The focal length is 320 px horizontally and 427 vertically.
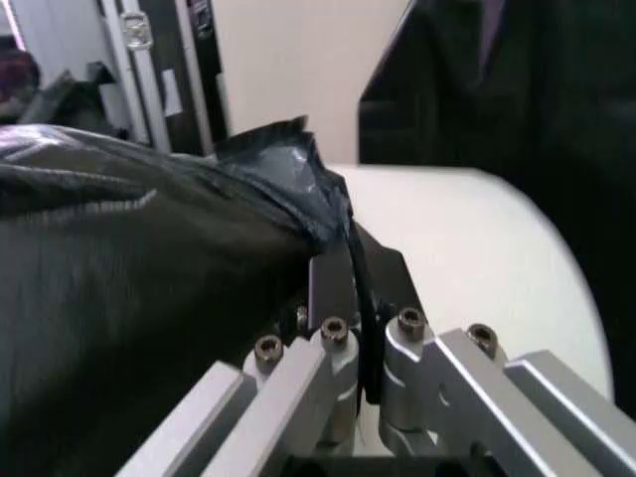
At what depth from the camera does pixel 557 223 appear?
9.96 inches

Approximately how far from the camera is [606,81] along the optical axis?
8.40 inches

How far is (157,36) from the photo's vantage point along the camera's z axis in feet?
3.314

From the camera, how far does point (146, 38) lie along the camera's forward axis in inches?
39.20

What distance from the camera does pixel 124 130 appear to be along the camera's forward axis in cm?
102.9

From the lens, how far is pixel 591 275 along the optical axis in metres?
0.242

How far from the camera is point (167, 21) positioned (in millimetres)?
1017

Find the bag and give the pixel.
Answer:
[297, 179]
